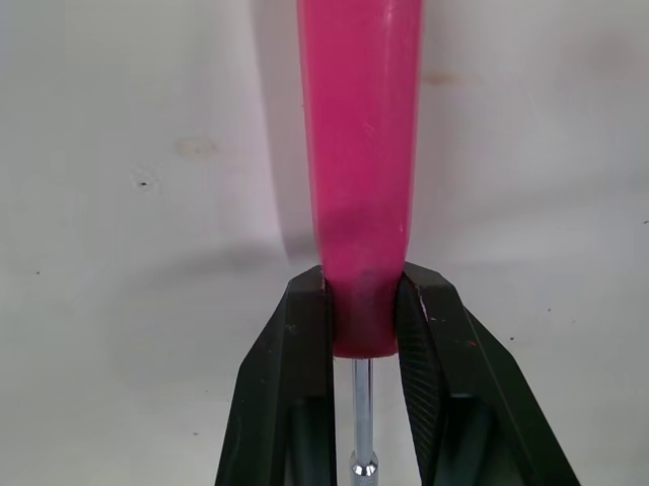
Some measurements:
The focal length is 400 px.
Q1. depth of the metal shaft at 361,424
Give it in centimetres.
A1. Maybe 11 cm.

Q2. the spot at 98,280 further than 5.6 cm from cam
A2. Yep.

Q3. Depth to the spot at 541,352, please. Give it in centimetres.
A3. I'd say 12 cm.

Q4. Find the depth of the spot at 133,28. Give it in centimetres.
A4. It's 8 cm away.

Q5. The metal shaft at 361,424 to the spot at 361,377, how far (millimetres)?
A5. The distance is about 17 mm.

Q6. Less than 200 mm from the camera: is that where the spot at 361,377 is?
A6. Yep.

